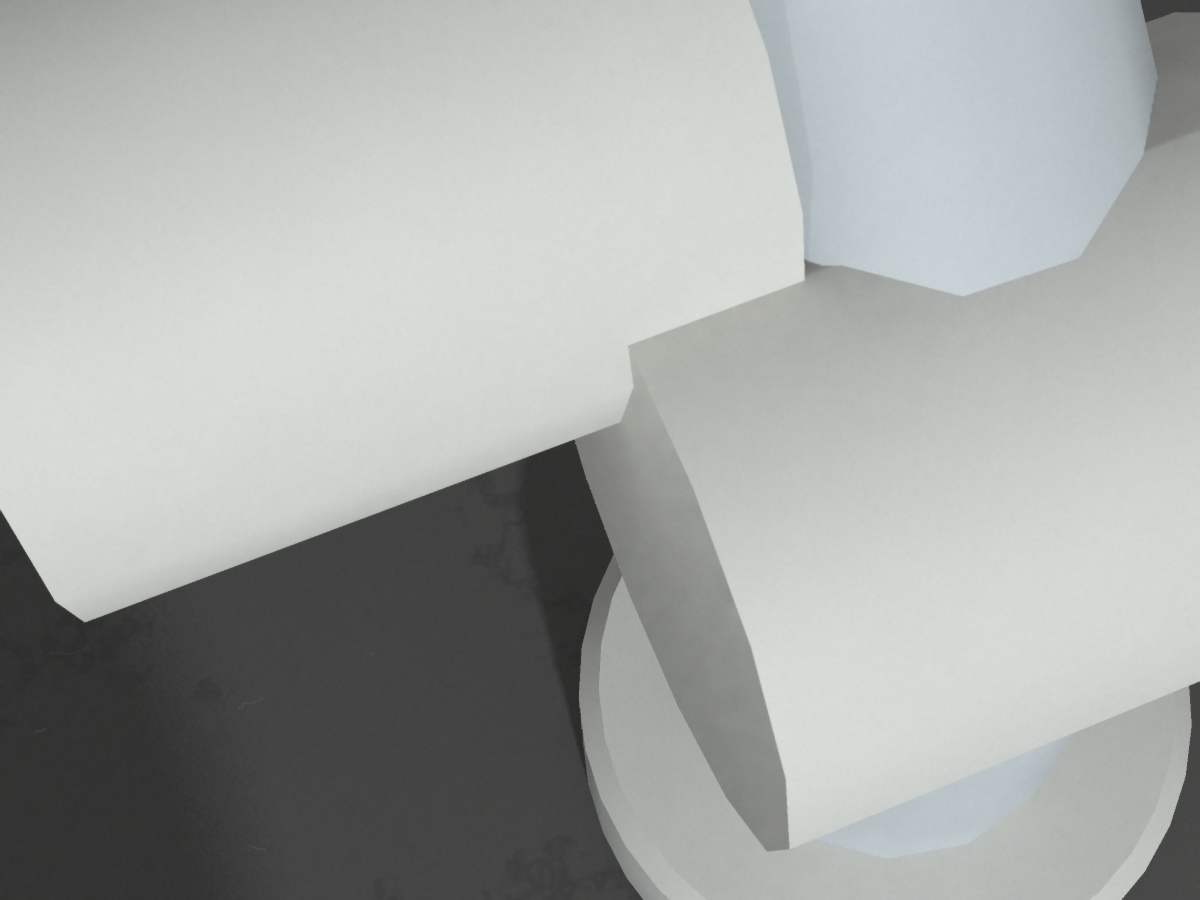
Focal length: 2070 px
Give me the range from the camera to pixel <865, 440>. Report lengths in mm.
249 mm

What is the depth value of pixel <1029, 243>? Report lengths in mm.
256 mm

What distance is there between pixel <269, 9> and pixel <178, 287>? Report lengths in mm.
33 mm

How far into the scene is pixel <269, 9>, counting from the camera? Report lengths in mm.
230 mm

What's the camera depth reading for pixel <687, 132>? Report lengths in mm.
238 mm

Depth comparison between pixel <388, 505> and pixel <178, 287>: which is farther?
Pixel <388, 505>

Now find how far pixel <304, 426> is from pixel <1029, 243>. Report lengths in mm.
92 mm

